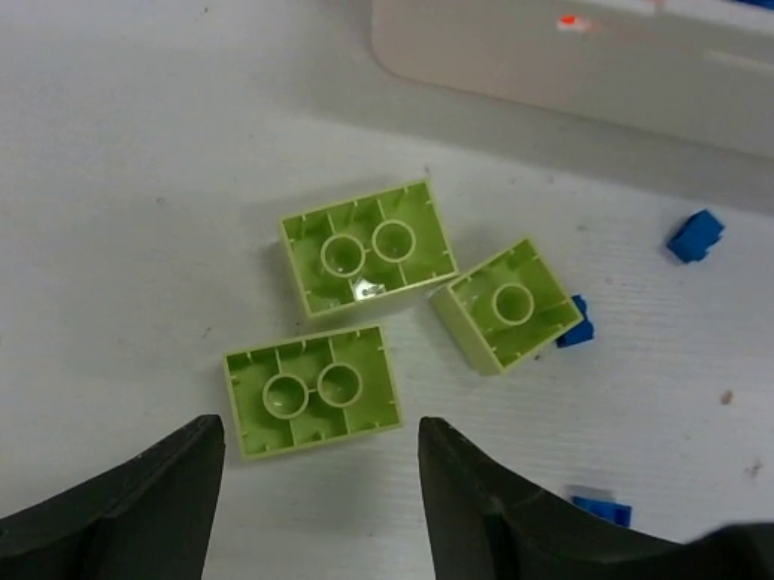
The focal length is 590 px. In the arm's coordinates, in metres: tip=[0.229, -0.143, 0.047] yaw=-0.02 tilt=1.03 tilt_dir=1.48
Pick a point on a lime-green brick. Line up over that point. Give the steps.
Lime-green brick: at (504, 309)
Where the gripper would land: (322, 431)
Offset right in the picture ≈ 0.057 m
Offset up in the picture ≈ 0.038 m
Picture right, in the arm's axes = (cos(yaw), sin(yaw)) = (cos(-0.02), sin(-0.02)) = (1.000, -0.020)
Picture up, in the arm's axes = (-sin(yaw), cos(yaw)) = (0.020, 1.000)
Move = offset right · picture right + offset up · picture up = 0.057 · (1.000, -0.020) + 0.038 · (0.020, 1.000) = (0.058, 0.037) m
Target = tip + move = (0.229, -0.143) + (0.058, 0.037) = (0.287, -0.106) m
Length of the move = √(0.058² + 0.037²) = 0.069 m
Lined up already (within 0.02 m)? 0.069 ≥ 0.02, so no
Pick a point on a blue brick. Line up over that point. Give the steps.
Blue brick: at (700, 231)
Where the gripper would land: (322, 431)
Offset right in the picture ≈ 0.131 m
Offset up in the picture ≈ 0.069 m
Picture right, in the arm's axes = (cos(yaw), sin(yaw)) = (cos(-0.02), sin(-0.02)) = (1.000, -0.020)
Picture up, in the arm's axes = (-sin(yaw), cos(yaw)) = (0.020, 1.000)
Move = offset right · picture right + offset up · picture up = 0.131 · (1.000, -0.020) + 0.069 · (0.020, 1.000) = (0.132, 0.066) m
Target = tip + move = (0.229, -0.143) + (0.132, 0.066) = (0.361, -0.077) m
Length of the move = √(0.132² + 0.066²) = 0.148 m
Lined up already (within 0.02 m)? 0.148 ≥ 0.02, so no
